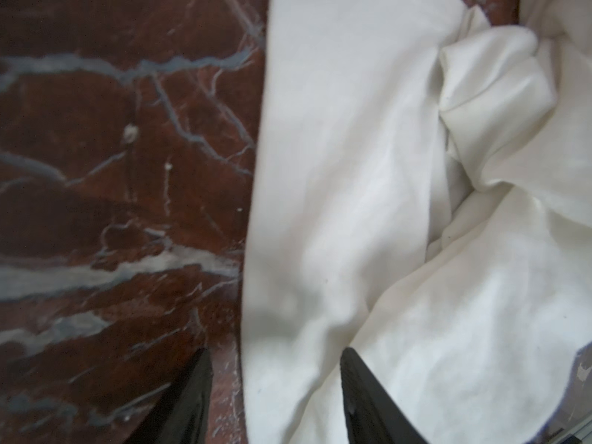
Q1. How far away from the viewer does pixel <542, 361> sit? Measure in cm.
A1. about 10.7 cm

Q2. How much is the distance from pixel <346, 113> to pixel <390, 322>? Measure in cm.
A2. about 8.4 cm

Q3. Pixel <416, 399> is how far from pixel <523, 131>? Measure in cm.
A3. about 11.9 cm

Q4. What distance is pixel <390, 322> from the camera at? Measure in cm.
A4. about 11.1 cm

